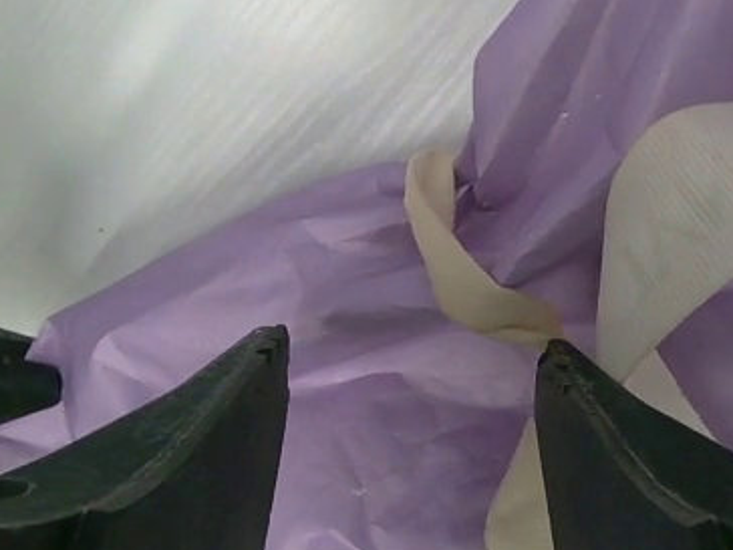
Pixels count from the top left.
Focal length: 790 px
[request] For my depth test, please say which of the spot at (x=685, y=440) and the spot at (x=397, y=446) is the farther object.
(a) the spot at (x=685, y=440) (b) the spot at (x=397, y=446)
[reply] b
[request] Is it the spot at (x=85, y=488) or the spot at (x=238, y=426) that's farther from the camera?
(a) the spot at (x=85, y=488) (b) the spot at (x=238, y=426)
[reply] b
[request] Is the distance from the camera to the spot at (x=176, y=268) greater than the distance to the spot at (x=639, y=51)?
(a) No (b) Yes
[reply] b
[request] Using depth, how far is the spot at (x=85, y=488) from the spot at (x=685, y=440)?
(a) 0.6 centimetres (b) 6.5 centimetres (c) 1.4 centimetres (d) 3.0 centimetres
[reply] b
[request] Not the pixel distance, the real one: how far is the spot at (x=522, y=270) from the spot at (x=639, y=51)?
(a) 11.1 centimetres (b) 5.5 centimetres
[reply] b
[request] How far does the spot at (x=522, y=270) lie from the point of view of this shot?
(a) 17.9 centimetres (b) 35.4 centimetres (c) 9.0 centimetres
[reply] a
